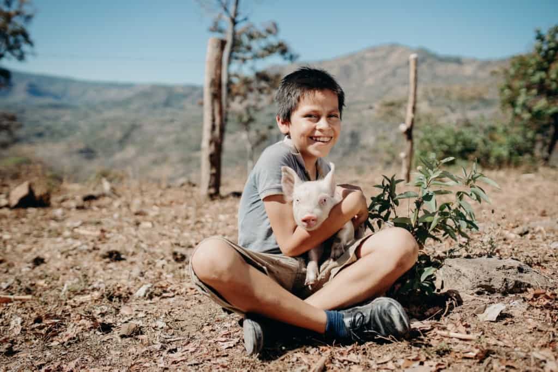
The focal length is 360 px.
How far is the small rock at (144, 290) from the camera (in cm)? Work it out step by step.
Opposite edges: (135, 297), (152, 284)
True size ≈ 20.5 cm
Apparent size = √((152 − 135)² + (297 − 284)²) = 21 px
Distance from the camera = focal length × true size / apparent size = 360 × 20.5 / 21 = 351.4 cm
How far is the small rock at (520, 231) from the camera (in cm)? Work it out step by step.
Opposite edges: (514, 233), (529, 228)
True size ≈ 17.0 cm
Apparent size = √((529 − 514)² + (233 − 228)²) = 16 px
Distance from the camera = focal length × true size / apparent size = 360 × 17.0 / 16 = 382.5 cm
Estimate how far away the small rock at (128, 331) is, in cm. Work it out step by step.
Opposite edges: (118, 332), (140, 327)
True size ≈ 16.6 cm
Apparent size = √((140 − 118)² + (332 − 327)²) = 23 px
Distance from the camera = focal length × true size / apparent size = 360 × 16.6 / 23 = 259.8 cm
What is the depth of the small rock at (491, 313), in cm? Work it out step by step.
Opposite edges: (481, 321), (503, 303)
True size ≈ 17.6 cm
Apparent size = √((503 − 481)² + (321 − 303)²) = 28 px
Distance from the camera = focal length × true size / apparent size = 360 × 17.6 / 28 = 226.3 cm
